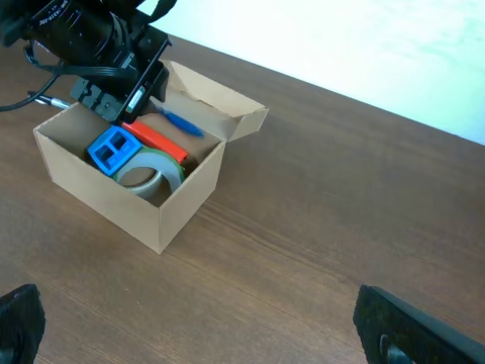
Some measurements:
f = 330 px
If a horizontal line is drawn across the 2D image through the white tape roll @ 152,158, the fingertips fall below it.
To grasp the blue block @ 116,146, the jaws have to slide left.
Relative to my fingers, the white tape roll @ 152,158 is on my left.
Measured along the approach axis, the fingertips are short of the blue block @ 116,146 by 31.6 centimetres.
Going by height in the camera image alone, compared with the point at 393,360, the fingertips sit higher.
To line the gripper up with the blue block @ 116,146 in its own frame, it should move 10.8 centimetres to the left and 5.9 centimetres down.
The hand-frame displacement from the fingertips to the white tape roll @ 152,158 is 6.6 centimetres to the left, 7.7 centimetres down and 32.2 centimetres forward.
